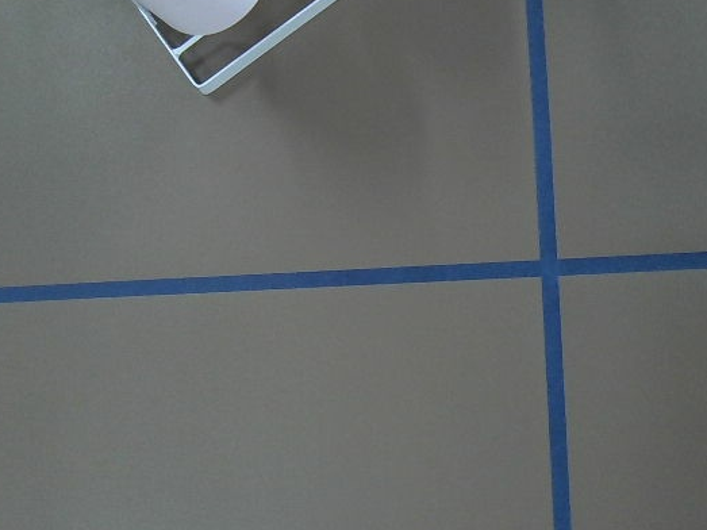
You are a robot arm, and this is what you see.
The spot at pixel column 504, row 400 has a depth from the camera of 36.1 cm.
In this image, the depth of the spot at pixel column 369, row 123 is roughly 37.4 cm.
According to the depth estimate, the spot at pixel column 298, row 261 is 37.4 cm from the camera.
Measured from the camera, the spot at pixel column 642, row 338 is 35.7 cm away.
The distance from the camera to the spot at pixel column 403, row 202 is 37.0 cm.
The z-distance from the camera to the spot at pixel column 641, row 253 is 35.9 cm.
